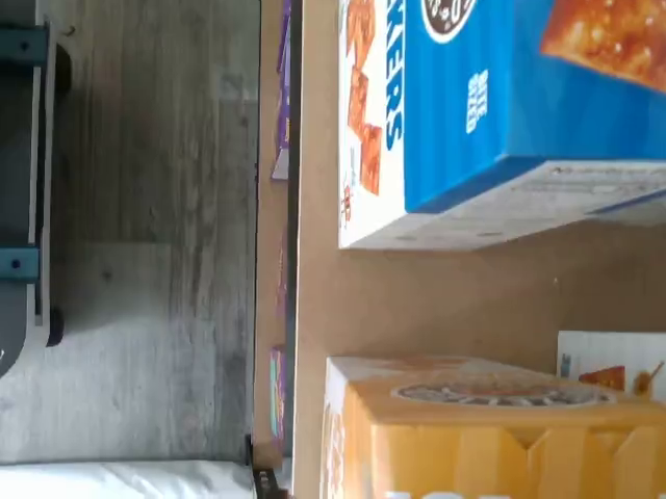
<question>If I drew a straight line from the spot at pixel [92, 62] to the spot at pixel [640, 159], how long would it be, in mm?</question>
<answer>1053 mm</answer>
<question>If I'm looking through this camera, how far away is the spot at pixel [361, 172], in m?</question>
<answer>0.272 m</answer>
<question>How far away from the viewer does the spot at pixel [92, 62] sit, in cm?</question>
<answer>102.6 cm</answer>
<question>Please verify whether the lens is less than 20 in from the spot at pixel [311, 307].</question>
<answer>yes</answer>
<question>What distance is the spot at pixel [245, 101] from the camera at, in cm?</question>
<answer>106.3 cm</answer>
